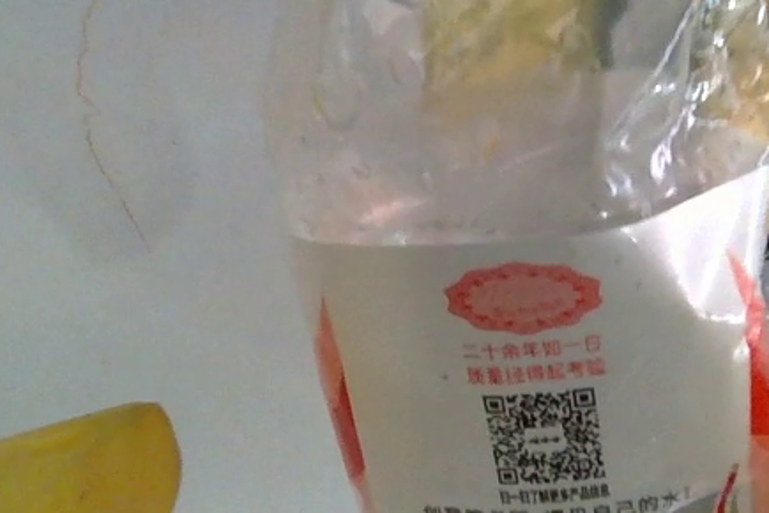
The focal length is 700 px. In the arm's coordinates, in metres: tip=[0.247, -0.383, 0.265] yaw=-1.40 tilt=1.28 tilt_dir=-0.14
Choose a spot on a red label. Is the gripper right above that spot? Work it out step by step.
Red label: at (515, 296)
Spot straight below the gripper: (498, 438)
Gap right in the picture ≈ -0.025 m (as if seen from straight overhead; perspective puts the point's pixel right of the landing spot)
Gap up in the picture ≈ 0.000 m
Picture right, in the arm's axes = (cos(yaw), sin(yaw)) = (cos(-1.40), sin(-1.40)) = (0.170, -0.985)
Picture up, in the arm's axes = (-sin(yaw), cos(yaw)) = (0.985, 0.170)
Move = gap right × picture right + gap up × picture up = -0.025 × (0.170, -0.985) + 0.000 × (0.985, 0.170) = (-0.004, 0.025) m
Target = tip + move = (0.247, -0.383) + (-0.004, 0.025) = (0.243, -0.358) m
Distance to move = √((-0.004)² + 0.025²) = 0.025 m
Lined up (within 0.02 m)? 0.025 ≥ 0.02, so no
